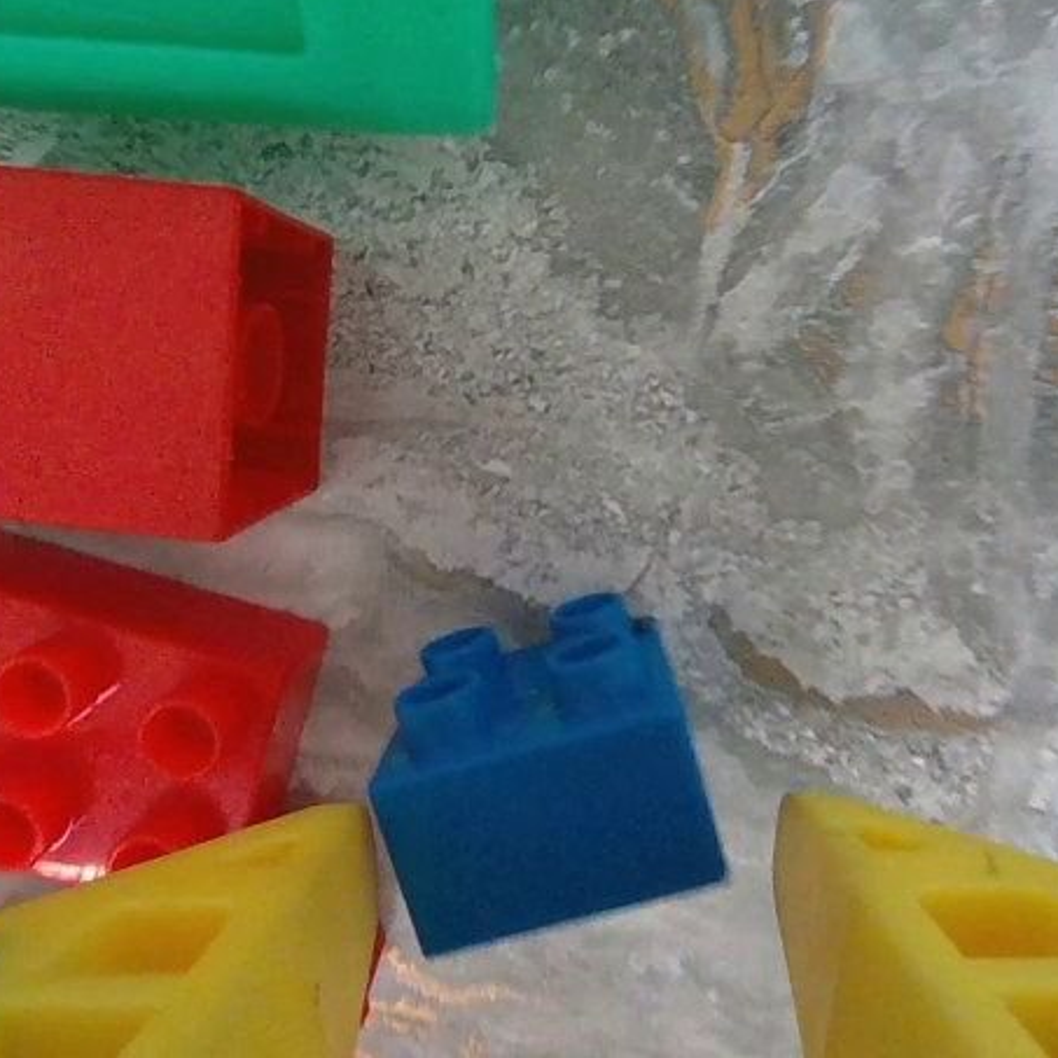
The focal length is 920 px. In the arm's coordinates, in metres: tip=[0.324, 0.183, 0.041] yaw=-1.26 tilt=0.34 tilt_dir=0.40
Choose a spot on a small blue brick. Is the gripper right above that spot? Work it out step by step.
Small blue brick: pixel (547, 781)
Going straight down, the gripper lands at: (578, 843)
Offset right in the picture ≈ -0.003 m
Offset up in the picture ≈ 0.009 m
Picture right, in the arm's axes = (cos(yaw), sin(yaw)) = (cos(-1.26), sin(-1.26)) = (0.306, -0.952)
Picture up, in the arm's axes = (-sin(yaw), cos(yaw)) = (0.952, 0.306)
Move = offset right · picture right + offset up · picture up = -0.003 · (0.306, -0.952) + 0.009 · (0.952, 0.306) = (0.008, 0.006) m
Target = tip + move = (0.324, 0.183) + (0.008, 0.006) = (0.332, 0.189) m
Distance to move = √(0.008² + 0.006²) = 0.010 m
Lined up (within 0.02 m)? 0.010 < 0.02, so yes
